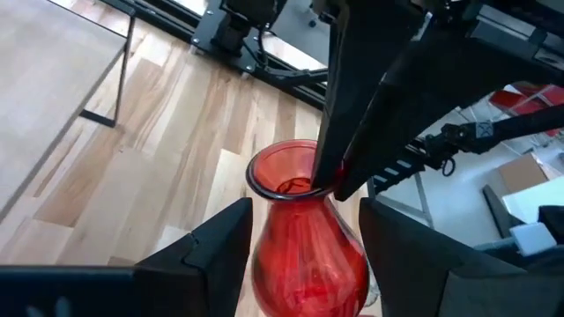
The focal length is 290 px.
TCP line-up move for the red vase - Right: 1 millimetre, down: 26 millimetres.
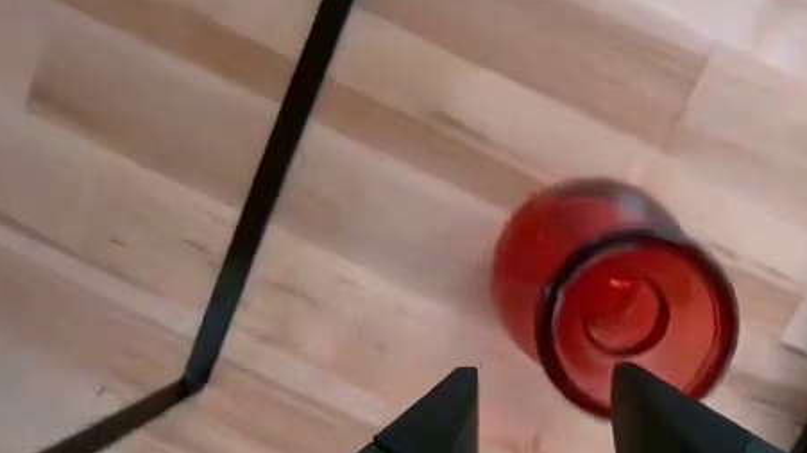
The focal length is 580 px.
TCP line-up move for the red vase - Right: 18 millimetres, up: 8 millimetres.
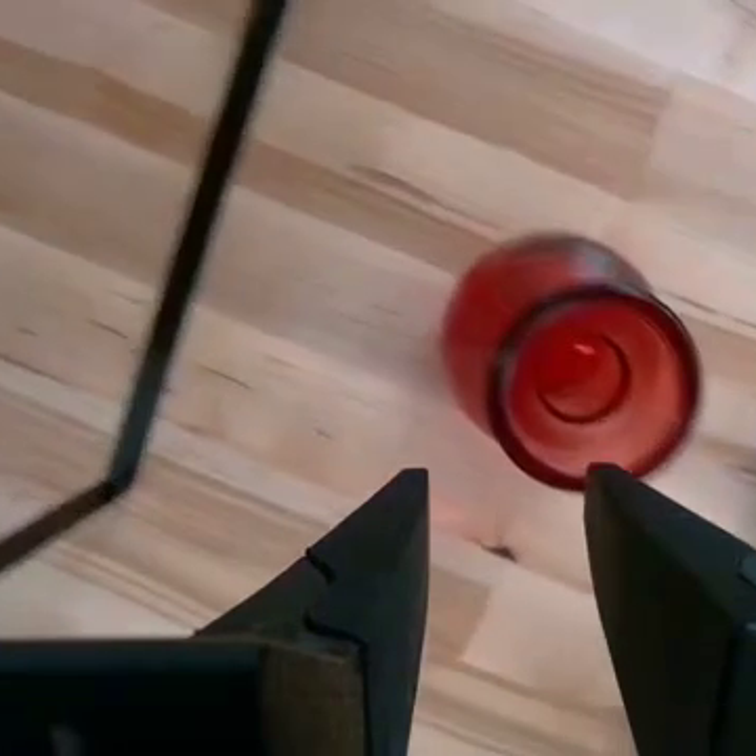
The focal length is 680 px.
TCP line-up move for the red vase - Right: 15 millimetres, up: 11 millimetres.
